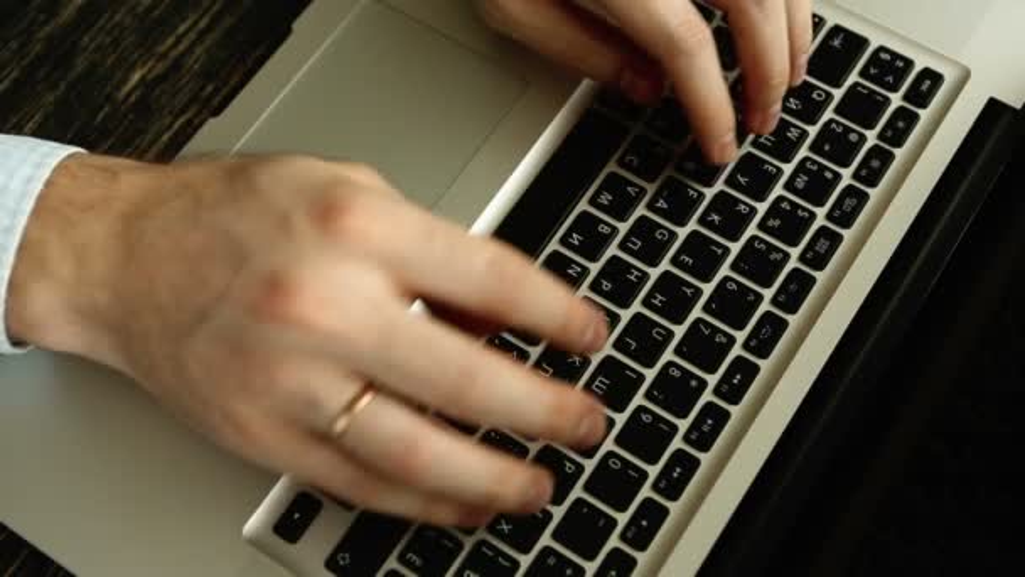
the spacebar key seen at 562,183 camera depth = 0.616m
